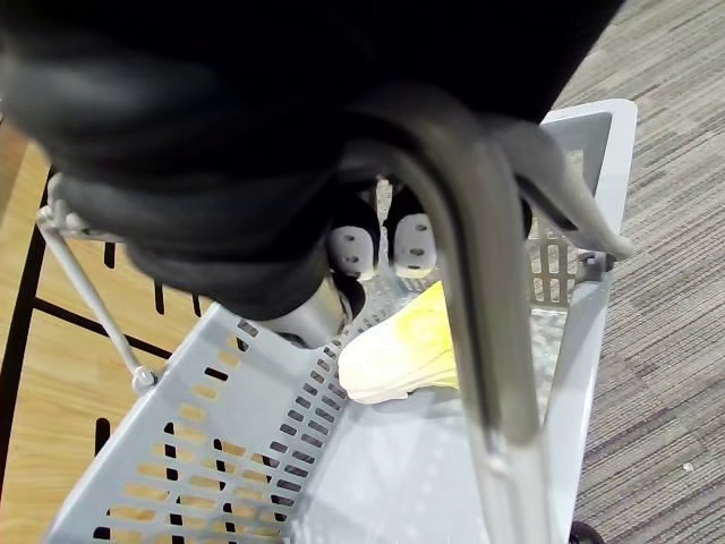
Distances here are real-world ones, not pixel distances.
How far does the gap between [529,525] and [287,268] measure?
0.083 m

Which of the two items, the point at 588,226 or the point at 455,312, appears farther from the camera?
the point at 588,226

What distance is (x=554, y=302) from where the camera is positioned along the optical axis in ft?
0.896

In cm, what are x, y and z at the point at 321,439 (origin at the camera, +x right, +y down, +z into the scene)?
(-3.3, 15.7, 35.0)

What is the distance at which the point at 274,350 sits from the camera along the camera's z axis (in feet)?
0.991

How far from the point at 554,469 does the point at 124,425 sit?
25.3 centimetres

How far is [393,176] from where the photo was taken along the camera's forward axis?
0.063m

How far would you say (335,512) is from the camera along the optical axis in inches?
12.29

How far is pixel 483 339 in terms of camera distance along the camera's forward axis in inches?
2.48

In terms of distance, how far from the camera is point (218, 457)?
0.898ft

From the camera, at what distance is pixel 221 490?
0.279 m

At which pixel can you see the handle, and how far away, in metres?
(482,283), 0.059 metres

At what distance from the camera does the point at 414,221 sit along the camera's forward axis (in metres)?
0.087

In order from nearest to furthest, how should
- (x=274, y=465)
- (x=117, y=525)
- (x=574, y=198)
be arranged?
(x=574, y=198) → (x=117, y=525) → (x=274, y=465)

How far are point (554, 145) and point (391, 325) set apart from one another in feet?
0.865

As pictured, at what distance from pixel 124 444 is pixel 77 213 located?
22.8 centimetres

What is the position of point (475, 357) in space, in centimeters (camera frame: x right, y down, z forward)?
(2.3, 1.4, 6.5)

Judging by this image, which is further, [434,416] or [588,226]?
[434,416]
